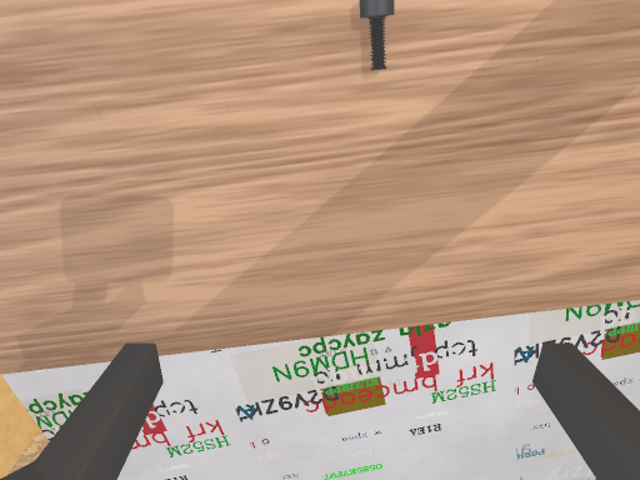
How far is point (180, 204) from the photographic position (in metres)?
0.221

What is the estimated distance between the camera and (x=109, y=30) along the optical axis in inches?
7.29

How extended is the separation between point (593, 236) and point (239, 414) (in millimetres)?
259

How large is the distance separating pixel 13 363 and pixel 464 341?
11.51 inches

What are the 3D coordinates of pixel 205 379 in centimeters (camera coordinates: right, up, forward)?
(-7.7, -9.4, 27.5)

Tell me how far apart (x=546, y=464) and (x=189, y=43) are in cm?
39.4

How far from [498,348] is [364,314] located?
0.100 metres

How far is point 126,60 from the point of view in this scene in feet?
0.626

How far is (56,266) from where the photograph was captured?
0.762 feet

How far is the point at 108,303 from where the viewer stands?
244 mm

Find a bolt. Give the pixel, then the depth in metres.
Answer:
(376, 23), 0.181 metres

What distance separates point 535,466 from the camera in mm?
332

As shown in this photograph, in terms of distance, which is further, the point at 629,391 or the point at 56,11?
the point at 629,391

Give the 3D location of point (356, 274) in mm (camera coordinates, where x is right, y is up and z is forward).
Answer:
(22, -21, 245)

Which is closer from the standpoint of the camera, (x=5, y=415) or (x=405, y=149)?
(x=405, y=149)

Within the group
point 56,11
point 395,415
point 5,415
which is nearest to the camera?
point 56,11

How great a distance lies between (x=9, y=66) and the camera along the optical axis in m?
0.189

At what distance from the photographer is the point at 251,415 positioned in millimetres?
291
